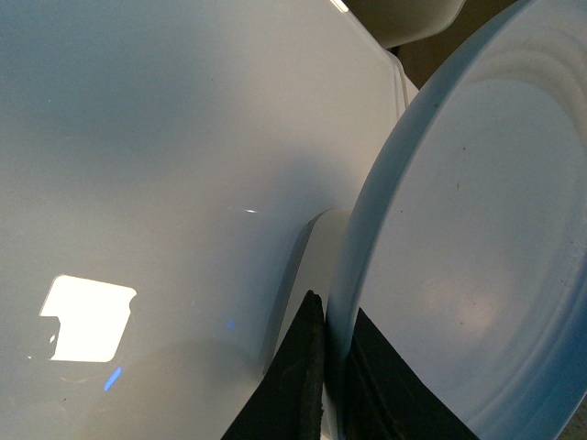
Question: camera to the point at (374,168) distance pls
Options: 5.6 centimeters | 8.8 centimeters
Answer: 8.8 centimeters

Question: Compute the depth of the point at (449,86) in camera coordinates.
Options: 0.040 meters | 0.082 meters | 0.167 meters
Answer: 0.082 meters

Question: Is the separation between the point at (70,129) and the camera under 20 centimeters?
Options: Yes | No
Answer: No

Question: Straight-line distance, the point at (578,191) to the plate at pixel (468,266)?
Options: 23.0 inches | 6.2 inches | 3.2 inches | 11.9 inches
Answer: 3.2 inches

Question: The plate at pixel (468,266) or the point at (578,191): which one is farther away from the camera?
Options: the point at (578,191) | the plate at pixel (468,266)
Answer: the point at (578,191)

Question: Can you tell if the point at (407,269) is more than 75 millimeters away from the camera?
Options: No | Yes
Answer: Yes

